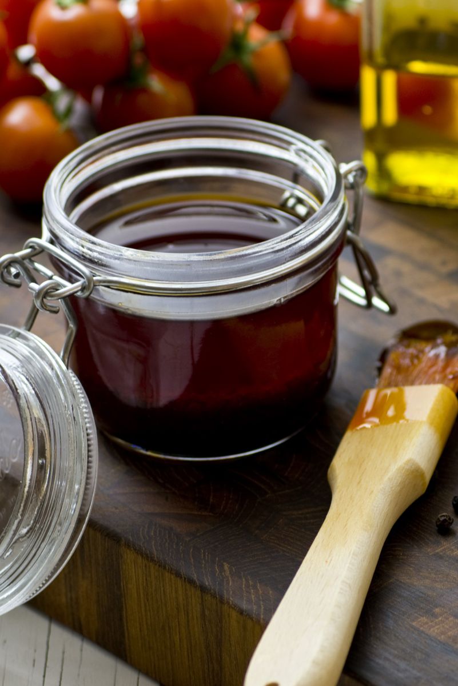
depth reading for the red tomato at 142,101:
0.619 m
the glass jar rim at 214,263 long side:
0.093 m
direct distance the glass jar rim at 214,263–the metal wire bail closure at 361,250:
0.084 m
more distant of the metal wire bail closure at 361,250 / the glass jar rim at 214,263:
the metal wire bail closure
